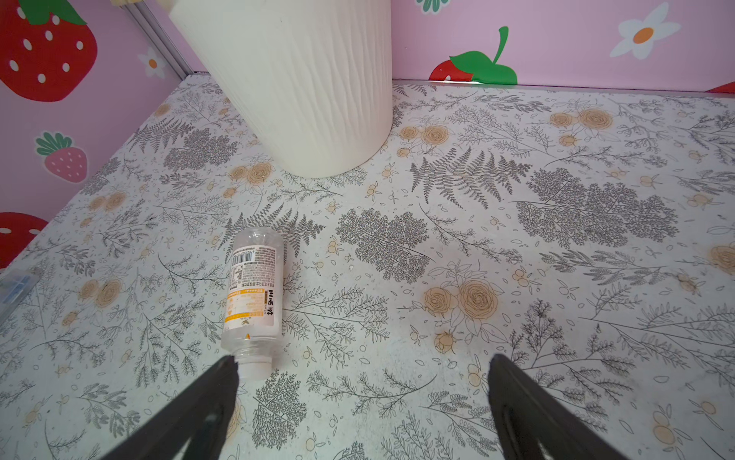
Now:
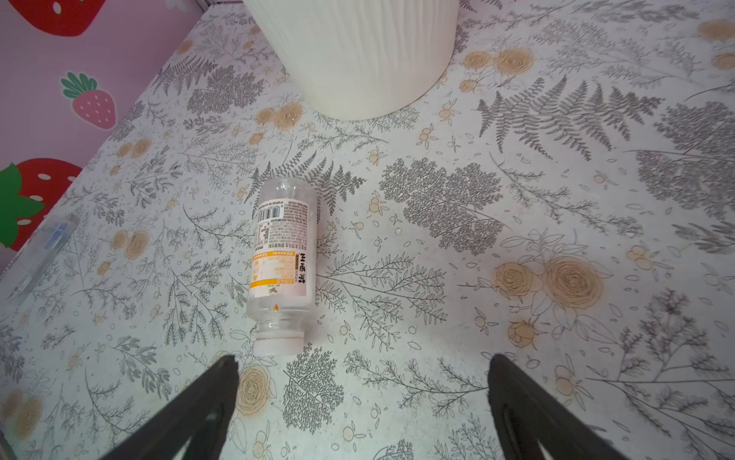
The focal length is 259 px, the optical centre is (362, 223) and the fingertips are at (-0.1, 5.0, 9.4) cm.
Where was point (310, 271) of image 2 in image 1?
[277, 306]
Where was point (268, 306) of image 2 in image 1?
[241, 335]
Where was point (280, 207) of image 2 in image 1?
[251, 252]
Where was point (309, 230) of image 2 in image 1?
[276, 271]
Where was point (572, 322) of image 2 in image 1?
[478, 329]
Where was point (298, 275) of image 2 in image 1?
[267, 308]
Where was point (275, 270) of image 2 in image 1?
[248, 305]
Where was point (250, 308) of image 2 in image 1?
[224, 339]
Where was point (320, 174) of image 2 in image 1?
[286, 223]
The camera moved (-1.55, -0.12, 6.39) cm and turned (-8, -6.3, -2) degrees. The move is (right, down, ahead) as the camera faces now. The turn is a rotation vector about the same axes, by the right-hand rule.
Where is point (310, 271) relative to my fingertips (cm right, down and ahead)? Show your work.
Same point in image 1: (277, 306)
Lens distortion: small
Corrected for the turn = (277, 306) rotated by (8, 6.3, 2) degrees = (308, 263)
Disparity in y = 263 − 271 = -8 px, too small to triangulate
Depth ≈ 23.1 cm
Right of the camera ≈ -4.7 cm
Down from the camera ≈ 4.0 cm
Offset = (right, down, depth) − fingertips = (-4.7, 4.0, 23.1) − (-0.1, 5.0, 9.4) = (-4.6, -1.0, 13.7) cm
Would the fingertips close on that exact spot? no
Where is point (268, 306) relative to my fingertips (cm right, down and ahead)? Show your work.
Same point in image 1: (241, 335)
Lens distortion: small, but non-square pixels can throw off triangulation
Depth ≈ 20.2 cm
Right of the camera ≈ -7.4 cm
Down from the camera ≈ 6.0 cm
Offset = (right, down, depth) − fingertips = (-7.4, 6.0, 20.2) − (-0.1, 5.0, 9.4) = (-7.3, 1.0, 10.8) cm
Would the fingertips close on that exact spot? no
